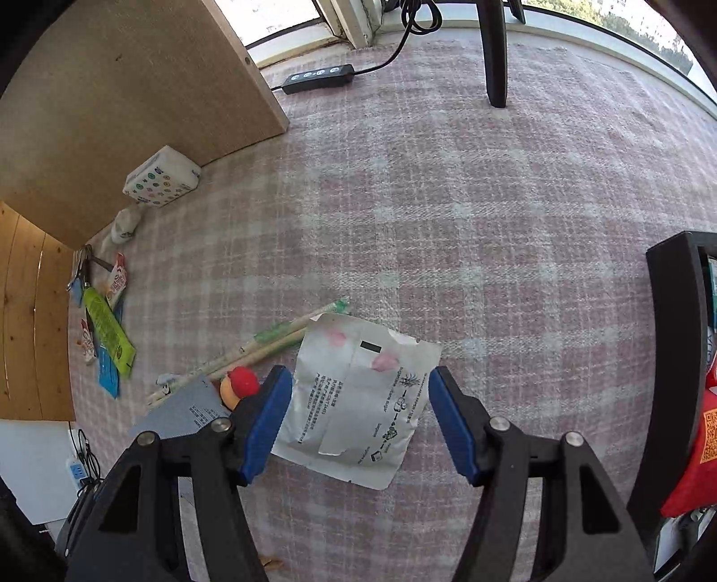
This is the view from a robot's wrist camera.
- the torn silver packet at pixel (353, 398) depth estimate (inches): 5
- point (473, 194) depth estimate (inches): 6
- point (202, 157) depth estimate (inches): 8
